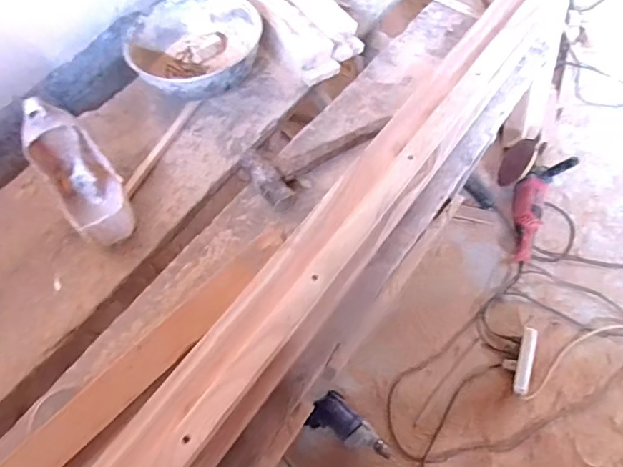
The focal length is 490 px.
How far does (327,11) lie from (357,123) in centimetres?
25.7

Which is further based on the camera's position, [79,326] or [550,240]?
[550,240]

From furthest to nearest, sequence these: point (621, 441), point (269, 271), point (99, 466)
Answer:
point (621, 441) → point (269, 271) → point (99, 466)

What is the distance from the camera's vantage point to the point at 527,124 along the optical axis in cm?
181.6

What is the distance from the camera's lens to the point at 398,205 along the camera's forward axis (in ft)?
2.75

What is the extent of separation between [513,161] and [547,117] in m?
0.29

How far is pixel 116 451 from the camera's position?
23.93 inches

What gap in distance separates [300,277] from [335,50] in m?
0.56

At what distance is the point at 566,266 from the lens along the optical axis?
172.4cm

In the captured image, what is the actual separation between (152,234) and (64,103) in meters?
0.46

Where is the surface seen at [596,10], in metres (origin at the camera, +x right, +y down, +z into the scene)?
(1.258, -0.987, 2.313)

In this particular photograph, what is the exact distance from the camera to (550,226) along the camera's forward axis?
177.8 cm

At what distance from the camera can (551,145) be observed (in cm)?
194.9

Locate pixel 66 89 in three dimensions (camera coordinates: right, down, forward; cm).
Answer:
(-54.2, -31.8, 106.2)

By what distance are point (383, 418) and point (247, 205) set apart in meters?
0.84

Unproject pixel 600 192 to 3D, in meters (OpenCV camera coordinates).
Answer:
(1.063, -0.148, 1.907)

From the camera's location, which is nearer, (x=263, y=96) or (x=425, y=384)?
(x=263, y=96)

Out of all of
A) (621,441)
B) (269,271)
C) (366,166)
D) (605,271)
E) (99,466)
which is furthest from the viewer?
(605,271)

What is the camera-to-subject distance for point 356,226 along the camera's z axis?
0.76 meters

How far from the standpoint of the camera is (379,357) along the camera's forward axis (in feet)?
4.82

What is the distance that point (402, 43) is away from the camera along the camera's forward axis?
3.805ft

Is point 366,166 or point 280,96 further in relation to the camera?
point 280,96

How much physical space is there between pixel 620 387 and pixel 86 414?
151.4 cm
